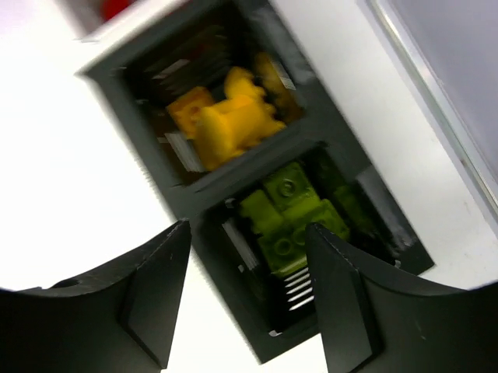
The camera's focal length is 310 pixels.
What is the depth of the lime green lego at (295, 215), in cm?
24.6
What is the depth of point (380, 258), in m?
0.172
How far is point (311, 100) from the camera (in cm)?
15.6
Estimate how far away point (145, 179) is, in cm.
29.3
